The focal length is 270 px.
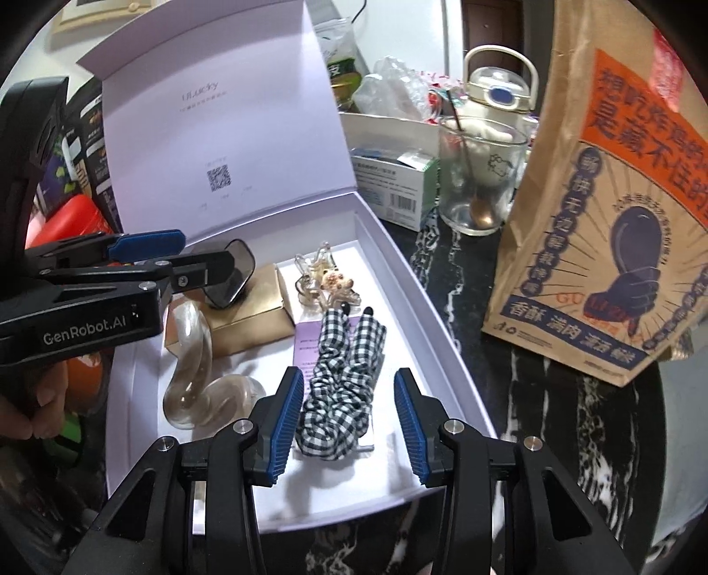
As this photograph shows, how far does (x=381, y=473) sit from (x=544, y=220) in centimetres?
16.6

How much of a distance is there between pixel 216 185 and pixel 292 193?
6.7cm

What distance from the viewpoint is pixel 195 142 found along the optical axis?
17.4cm

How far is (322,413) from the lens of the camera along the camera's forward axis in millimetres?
126

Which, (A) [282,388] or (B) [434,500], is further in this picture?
(B) [434,500]

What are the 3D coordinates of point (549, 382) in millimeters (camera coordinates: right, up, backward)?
(150, -60, -156)

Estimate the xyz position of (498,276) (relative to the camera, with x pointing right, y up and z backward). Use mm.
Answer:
(126, 22, -205)

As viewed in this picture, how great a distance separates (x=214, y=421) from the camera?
0.133 meters

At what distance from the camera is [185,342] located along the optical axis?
0.457ft

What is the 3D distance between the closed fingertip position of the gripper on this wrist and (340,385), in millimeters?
15

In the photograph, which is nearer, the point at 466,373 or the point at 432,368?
the point at 466,373

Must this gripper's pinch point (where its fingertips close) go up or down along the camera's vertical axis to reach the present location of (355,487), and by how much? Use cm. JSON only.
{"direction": "down", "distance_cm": 7.4}

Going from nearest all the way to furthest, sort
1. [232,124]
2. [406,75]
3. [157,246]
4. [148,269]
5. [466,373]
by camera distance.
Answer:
[148,269]
[466,373]
[157,246]
[232,124]
[406,75]

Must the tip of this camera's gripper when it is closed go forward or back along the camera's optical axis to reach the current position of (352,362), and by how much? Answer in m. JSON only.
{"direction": "forward", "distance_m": 0.020}

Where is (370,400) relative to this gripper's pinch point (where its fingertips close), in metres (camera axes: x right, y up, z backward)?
(0.010, -0.015, -0.006)

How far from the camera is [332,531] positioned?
120mm

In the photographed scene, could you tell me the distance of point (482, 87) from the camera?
208 millimetres

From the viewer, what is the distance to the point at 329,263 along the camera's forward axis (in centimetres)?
20.2

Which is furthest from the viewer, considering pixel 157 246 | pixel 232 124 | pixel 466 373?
pixel 232 124

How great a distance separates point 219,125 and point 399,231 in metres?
0.201

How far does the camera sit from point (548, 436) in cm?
13.4

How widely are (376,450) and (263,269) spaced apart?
14.9 cm

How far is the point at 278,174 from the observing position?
20.2 centimetres

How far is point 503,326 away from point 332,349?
0.391 ft

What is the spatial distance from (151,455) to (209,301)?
12.7cm

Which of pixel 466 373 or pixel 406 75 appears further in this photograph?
pixel 406 75

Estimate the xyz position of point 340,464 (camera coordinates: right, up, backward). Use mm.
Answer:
(-5, -99, -145)
